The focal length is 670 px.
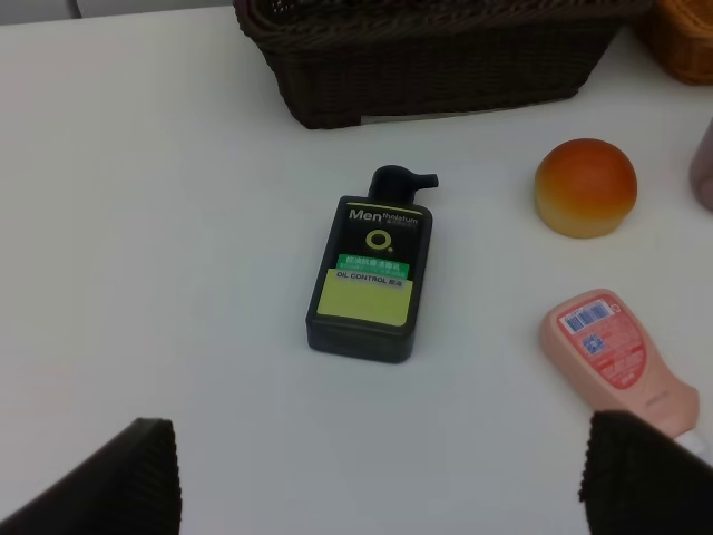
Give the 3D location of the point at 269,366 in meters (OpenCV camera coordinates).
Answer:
(-0.057, 0.058, 0.413)

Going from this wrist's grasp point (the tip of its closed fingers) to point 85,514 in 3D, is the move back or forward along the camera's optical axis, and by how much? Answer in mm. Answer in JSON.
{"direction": "back", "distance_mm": 36}

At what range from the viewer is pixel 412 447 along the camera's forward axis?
384 mm

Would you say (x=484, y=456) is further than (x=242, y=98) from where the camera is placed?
No

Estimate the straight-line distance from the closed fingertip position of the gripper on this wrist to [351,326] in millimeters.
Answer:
263

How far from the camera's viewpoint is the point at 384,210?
0.44m

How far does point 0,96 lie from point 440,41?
0.36 m

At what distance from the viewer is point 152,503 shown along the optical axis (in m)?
0.11

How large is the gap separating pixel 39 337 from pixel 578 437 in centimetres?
32.9

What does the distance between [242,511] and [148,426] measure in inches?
10.57

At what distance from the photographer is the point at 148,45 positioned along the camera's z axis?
596mm

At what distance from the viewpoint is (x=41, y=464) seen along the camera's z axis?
37.4 centimetres

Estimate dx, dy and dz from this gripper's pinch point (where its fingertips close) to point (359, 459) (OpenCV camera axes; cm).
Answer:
(-0.5, 7.6, 25.6)

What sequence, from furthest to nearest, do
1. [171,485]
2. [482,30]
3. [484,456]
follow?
1. [482,30]
2. [484,456]
3. [171,485]

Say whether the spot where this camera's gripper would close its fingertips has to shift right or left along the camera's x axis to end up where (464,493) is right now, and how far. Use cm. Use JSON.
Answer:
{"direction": "right", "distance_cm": 5.2}

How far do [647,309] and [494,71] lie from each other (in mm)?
203

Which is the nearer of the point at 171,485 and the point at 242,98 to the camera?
the point at 171,485

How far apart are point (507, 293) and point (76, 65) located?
16.11 inches

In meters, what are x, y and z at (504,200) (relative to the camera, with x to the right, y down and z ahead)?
(0.103, -0.052, 0.493)

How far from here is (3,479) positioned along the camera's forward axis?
36.8 centimetres

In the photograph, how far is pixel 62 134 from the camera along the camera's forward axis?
0.53 m

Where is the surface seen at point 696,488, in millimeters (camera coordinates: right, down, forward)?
(44, 29, 90)

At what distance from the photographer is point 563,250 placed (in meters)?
0.47

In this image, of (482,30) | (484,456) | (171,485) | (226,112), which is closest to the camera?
(171,485)

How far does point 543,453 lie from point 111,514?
0.33 meters

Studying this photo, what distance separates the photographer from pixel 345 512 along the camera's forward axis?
362mm

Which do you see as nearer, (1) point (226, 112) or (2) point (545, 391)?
(2) point (545, 391)
